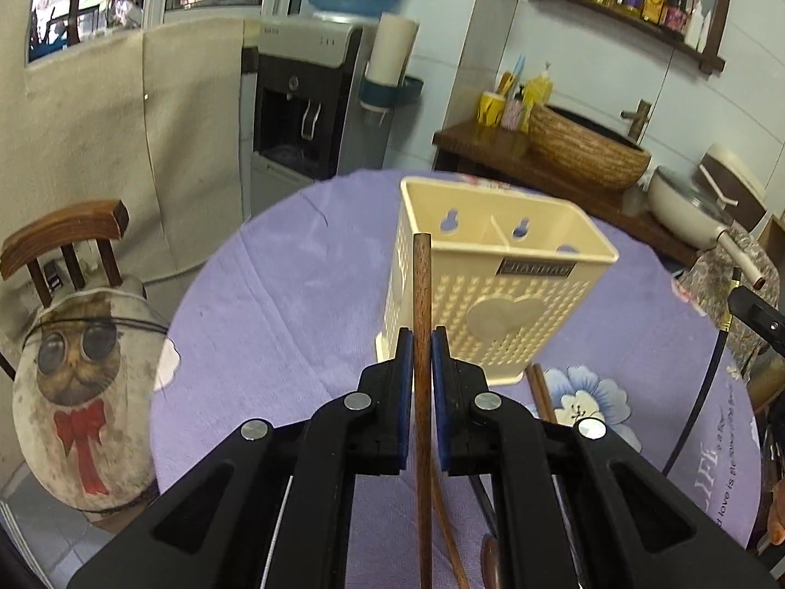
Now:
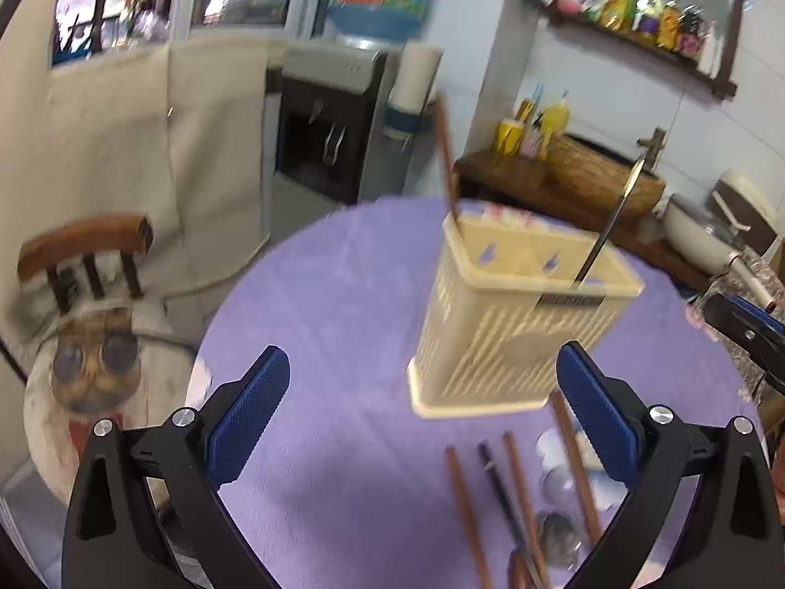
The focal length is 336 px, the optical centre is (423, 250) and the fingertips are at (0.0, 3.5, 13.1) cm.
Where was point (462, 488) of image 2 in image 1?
[429, 467]
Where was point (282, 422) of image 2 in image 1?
[248, 399]
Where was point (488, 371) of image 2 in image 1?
[454, 343]
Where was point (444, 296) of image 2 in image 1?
[402, 261]
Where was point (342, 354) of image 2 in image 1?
[308, 330]
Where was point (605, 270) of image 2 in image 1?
[577, 238]
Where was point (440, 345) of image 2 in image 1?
[400, 313]
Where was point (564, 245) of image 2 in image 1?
[530, 210]
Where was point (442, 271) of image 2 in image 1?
[400, 236]
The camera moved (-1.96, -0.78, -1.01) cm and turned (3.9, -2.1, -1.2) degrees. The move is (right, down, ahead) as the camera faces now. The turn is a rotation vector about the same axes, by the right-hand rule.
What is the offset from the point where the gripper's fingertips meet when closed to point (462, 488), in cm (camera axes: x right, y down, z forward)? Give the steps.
Same point in image 1: (429, 467)
Lens distortion: too large to triangulate
Depth ≈ 20.6 cm
Right of the camera ≈ 2.9 cm
Down from the camera ≈ 18.0 cm
From the fingertips = (right, down, depth) - fingertips = (2.9, 18.0, 20.6) - (0.0, 3.5, 13.1) = (2.9, 14.5, 7.5) cm
Between the fingers? no
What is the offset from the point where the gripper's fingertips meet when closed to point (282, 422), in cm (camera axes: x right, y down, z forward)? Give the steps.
Same point in image 1: (248, 399)
Lens distortion: too large to triangulate
Depth ≈ 22.1 cm
Right of the camera ≈ -11.0 cm
Down from the camera ≈ 13.4 cm
From the fingertips = (right, down, depth) - fingertips = (-11.0, 13.4, 22.1) - (0.0, 3.5, 13.1) = (-11.0, 9.9, 9.0) cm
Between the fingers? no
